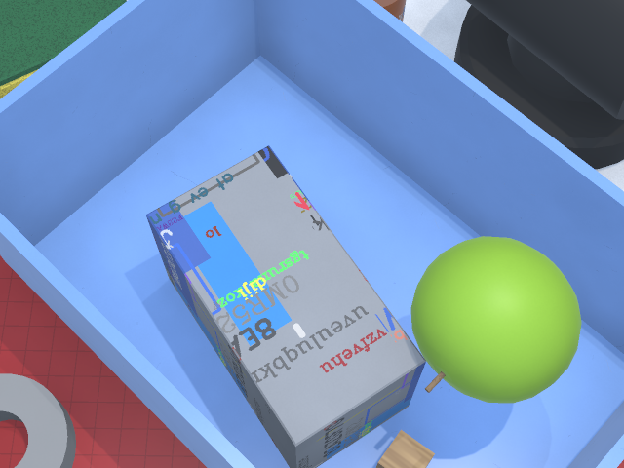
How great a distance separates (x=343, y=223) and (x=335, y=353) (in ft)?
0.430

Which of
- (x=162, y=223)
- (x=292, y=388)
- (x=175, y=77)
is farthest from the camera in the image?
(x=175, y=77)

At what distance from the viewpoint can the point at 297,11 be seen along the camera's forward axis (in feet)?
1.655

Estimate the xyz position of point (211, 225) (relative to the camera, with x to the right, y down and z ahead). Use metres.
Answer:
(-0.047, -0.004, 0.441)

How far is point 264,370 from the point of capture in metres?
0.413

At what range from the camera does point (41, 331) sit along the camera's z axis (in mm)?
510

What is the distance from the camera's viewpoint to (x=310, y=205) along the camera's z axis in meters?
0.446

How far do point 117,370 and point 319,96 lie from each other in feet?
0.662

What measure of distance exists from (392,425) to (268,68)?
228 mm

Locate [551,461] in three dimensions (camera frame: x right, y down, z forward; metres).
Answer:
(0.121, 0.115, 0.480)

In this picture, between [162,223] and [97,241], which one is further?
[97,241]

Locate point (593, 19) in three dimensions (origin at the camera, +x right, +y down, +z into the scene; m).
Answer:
(0.134, -0.103, 0.453)

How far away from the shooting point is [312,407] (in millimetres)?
407

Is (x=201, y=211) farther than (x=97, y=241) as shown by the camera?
No

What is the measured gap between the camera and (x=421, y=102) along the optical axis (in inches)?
18.70

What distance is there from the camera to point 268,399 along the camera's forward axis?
1.338ft

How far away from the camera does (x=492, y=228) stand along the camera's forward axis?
1.684 feet

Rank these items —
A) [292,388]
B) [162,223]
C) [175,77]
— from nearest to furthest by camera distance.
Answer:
[292,388] < [162,223] < [175,77]

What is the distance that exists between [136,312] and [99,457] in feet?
0.257

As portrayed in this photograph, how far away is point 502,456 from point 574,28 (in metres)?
0.216

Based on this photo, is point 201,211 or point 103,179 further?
point 103,179

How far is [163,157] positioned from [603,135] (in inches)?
9.78

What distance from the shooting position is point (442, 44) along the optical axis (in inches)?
23.15
